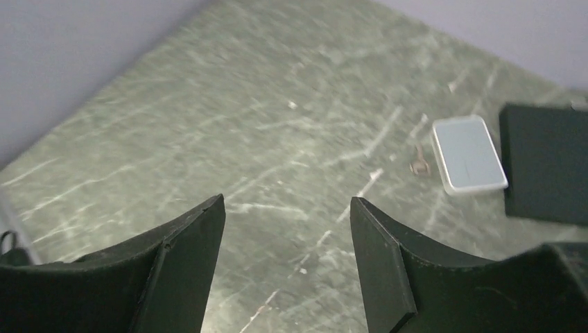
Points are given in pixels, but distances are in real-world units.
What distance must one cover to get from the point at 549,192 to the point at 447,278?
0.411 m

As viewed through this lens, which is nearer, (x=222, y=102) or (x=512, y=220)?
(x=512, y=220)

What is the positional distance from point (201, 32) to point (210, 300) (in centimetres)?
49.4

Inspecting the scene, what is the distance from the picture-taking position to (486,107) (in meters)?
0.444

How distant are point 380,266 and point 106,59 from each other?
66.6 centimetres

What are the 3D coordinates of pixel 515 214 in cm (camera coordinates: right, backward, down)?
(26.2, -36.1, 5.9)

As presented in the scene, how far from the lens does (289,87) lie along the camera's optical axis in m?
0.511

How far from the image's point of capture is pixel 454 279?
0.163 ft

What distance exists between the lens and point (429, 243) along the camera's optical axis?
0.083 meters

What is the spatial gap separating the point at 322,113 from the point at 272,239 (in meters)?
0.210

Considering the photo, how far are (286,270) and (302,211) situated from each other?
0.267 ft

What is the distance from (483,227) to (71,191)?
2.025 feet

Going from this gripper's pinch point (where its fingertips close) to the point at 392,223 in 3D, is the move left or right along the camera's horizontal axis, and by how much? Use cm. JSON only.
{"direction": "right", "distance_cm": 3.7}

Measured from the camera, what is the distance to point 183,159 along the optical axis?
482mm

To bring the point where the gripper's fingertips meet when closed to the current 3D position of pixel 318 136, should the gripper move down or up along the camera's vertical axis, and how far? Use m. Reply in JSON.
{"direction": "up", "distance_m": 0.063}

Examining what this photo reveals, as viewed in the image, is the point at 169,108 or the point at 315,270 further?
the point at 169,108

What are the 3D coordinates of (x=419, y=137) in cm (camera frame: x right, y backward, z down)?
(17.5, -43.9, -4.0)

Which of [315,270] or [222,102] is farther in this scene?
[222,102]

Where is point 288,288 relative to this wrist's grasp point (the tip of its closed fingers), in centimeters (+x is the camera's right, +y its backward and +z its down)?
(-0.8, -23.0, 13.7)

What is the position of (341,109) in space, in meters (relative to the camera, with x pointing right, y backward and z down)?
(0.067, -0.478, -0.087)

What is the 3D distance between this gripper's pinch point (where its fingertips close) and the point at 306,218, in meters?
0.270

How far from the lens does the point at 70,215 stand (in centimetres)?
46.9

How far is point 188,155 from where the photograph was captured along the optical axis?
48.4 cm

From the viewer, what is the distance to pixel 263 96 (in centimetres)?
51.1

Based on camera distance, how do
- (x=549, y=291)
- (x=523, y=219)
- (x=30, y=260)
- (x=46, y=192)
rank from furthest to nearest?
(x=46, y=192) > (x=30, y=260) > (x=523, y=219) > (x=549, y=291)

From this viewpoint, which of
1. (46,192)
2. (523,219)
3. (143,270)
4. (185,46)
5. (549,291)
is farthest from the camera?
(185,46)

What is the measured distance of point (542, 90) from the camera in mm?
443
